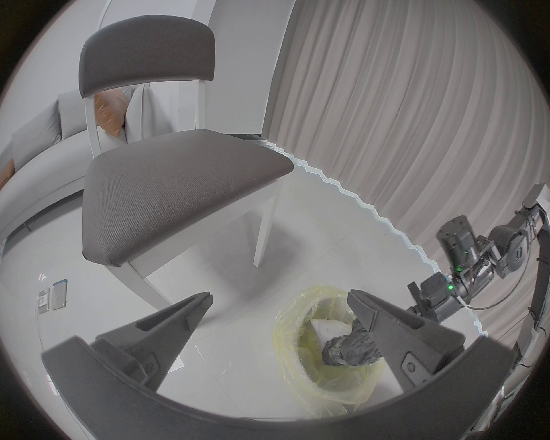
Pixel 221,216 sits 8.9 inches from the camera.
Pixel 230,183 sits 7.8 inches from the camera.
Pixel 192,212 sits 6.0 inches from the camera.
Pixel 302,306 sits 11.4 inches from the camera.
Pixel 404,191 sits 36.8 inches from the camera.
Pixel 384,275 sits 27.2 inches from the camera.
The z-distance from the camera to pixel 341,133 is 46.1 inches.
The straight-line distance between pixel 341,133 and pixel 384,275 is 47.6 inches.
